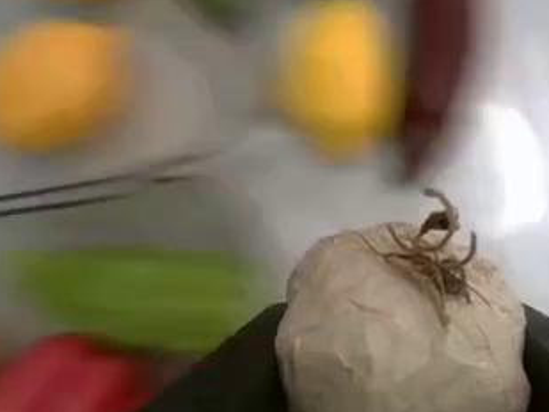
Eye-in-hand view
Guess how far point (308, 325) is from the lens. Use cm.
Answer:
8.5
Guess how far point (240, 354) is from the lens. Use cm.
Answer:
8.3
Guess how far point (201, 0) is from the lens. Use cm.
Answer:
26.6
